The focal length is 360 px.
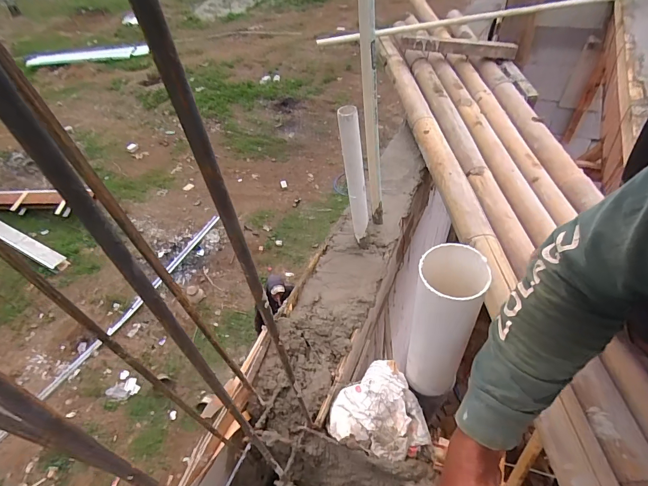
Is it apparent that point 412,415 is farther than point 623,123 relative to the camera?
No

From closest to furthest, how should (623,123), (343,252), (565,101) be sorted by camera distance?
(343,252) → (623,123) → (565,101)

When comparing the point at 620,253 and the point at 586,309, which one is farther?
the point at 586,309

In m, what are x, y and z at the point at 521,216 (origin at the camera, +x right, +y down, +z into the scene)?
(0.391, -0.053, 0.719)

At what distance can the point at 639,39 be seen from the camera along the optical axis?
1.29 meters

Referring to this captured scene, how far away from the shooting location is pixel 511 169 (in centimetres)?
81.2

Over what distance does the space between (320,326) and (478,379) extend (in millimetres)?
334

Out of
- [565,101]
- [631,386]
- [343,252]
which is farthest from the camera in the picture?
[565,101]

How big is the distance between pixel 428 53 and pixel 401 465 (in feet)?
3.93

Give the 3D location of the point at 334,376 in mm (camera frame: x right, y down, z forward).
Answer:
(17, 221, 602)

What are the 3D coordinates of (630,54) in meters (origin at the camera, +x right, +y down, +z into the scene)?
(1.047, -0.644, 1.238)

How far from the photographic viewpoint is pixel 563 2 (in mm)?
1535

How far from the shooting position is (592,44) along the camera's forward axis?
78.76 inches

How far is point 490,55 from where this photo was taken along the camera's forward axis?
1173mm

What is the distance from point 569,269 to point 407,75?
100.5 cm

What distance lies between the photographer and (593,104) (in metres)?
2.10

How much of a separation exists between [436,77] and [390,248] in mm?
687

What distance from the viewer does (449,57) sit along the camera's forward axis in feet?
3.89

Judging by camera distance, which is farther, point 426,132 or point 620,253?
point 426,132

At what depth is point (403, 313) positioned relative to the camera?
1443mm

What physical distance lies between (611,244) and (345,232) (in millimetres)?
552

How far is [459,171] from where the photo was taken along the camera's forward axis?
82.3 centimetres

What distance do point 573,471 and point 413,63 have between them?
120.1 centimetres
